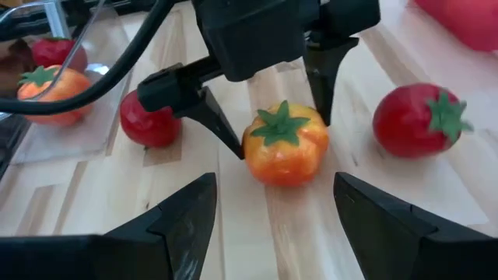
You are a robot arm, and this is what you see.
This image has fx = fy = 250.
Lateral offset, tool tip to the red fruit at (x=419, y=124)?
right 12.6 cm
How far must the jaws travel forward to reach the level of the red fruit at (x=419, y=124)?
~10.5 cm
